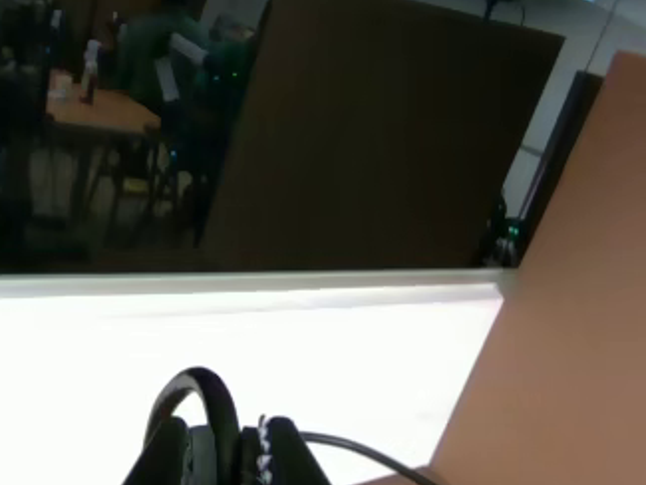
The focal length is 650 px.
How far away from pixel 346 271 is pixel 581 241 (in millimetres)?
365

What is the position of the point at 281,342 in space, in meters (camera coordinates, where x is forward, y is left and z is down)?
(0.832, 0.056, 0.128)

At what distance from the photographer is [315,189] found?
830mm

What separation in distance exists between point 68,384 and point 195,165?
0.893 feet

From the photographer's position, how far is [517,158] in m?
1.063

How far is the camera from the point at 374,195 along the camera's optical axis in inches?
35.53

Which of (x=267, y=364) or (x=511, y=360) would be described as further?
(x=511, y=360)

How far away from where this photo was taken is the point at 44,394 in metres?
0.638

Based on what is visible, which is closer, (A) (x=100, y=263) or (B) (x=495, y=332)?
(A) (x=100, y=263)

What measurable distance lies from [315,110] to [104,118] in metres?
0.263

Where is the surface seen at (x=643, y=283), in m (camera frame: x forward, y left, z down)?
(0.962, -0.436, 0.055)

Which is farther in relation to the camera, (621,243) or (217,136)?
(621,243)

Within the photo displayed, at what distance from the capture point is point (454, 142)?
957 millimetres

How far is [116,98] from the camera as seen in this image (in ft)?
2.021

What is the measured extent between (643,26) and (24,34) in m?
0.921

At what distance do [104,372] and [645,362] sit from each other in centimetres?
73.1

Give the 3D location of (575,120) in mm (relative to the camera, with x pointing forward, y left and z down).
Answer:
(1038, -378, -187)

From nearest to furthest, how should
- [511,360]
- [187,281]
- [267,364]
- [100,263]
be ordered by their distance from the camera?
[100,263]
[187,281]
[267,364]
[511,360]

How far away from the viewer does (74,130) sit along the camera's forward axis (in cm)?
60.3

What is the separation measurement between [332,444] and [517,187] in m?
0.503

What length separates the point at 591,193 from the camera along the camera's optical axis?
1.016 metres

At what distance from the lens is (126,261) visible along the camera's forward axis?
701 mm

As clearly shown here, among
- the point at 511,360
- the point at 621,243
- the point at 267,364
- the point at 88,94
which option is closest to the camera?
the point at 88,94
